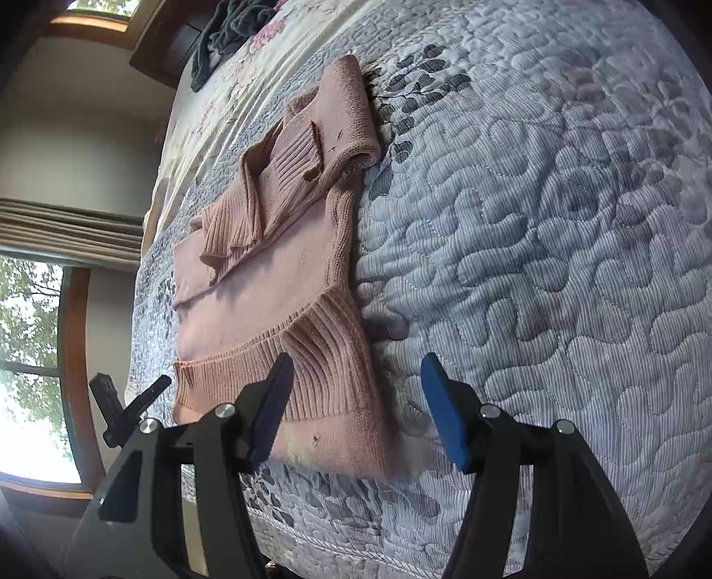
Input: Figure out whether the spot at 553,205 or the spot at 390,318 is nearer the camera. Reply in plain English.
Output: The nearer one is the spot at 553,205.
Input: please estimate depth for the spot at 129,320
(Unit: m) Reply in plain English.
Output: Around 1.134 m.
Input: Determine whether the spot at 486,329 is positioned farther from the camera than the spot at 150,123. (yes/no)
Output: no
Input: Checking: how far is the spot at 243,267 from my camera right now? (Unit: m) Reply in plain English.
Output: The depth is 0.335 m.
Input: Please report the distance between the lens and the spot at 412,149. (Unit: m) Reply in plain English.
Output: It's roughly 0.174 m from the lens.
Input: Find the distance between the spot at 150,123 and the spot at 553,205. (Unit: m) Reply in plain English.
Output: ~2.343 m
